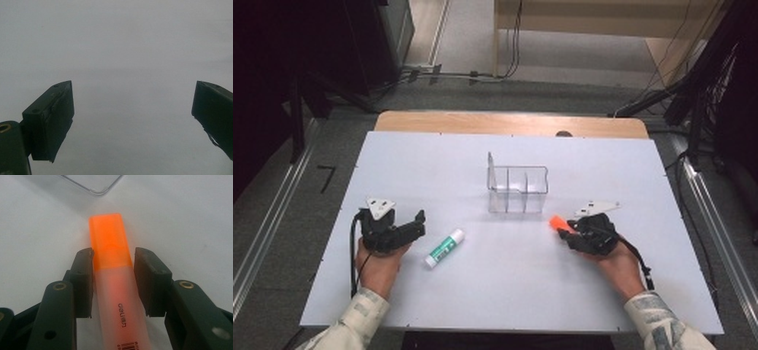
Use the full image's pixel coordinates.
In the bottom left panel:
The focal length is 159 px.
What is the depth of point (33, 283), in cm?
10.8
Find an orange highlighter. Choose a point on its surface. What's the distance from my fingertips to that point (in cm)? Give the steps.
Where the fingertips would meet: at (115, 271), depth ≈ 11.2 cm
Orange highlighter: at (112, 262), depth ≈ 9.7 cm
Forward = object depth - fingertip depth = 9.7 - 11.2 = -1.5 cm
Right of the fingertips ≈ -0.3 cm
Down from the fingertips ≈ -0.6 cm
Distance = √(forward² + right² + down²) = √((-1.5)² + (-0.3)² + (-0.6)²) = 1.6 cm
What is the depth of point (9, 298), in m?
0.10
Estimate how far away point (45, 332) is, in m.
0.05
